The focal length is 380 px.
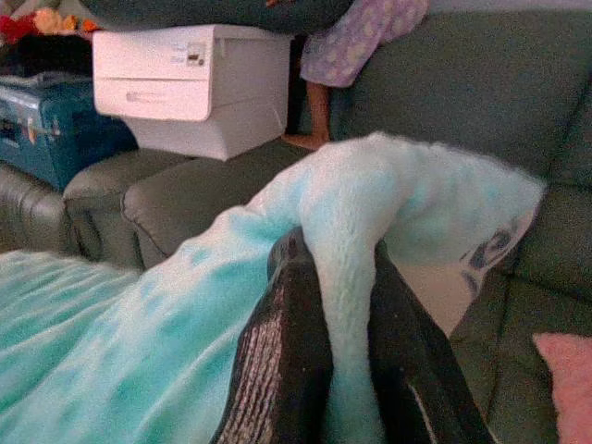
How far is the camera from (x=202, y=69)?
0.757 metres

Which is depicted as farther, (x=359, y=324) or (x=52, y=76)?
(x=52, y=76)

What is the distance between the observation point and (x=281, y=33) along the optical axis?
95.8cm

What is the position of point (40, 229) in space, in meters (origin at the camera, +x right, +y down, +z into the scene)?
(-0.731, 0.031, 1.046)

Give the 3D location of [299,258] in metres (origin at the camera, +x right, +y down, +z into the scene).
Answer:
(0.001, 0.008, 0.072)

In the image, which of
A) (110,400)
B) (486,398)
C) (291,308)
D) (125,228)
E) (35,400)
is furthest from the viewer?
(125,228)

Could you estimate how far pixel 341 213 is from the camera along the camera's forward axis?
0.249 ft

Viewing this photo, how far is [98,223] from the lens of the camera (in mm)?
941

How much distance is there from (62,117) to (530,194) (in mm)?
1043

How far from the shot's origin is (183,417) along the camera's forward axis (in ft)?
0.277

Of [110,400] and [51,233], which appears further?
[51,233]

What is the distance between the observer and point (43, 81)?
38.42 inches

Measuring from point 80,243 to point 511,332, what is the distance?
104.7 cm

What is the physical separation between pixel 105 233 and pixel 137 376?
96.8 centimetres

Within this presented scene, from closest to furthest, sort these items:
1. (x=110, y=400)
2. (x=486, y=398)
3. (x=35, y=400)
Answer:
1. (x=110, y=400)
2. (x=35, y=400)
3. (x=486, y=398)

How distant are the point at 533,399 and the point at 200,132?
821 mm

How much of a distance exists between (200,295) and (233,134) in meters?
0.832

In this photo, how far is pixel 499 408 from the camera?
0.542m

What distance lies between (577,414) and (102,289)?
1.901ft

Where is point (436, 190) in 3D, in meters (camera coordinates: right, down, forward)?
(0.043, -0.009, 0.114)

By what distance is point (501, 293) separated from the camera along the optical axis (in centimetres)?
78.7

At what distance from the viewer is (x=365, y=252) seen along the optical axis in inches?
2.79

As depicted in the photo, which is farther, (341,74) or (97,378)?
(341,74)
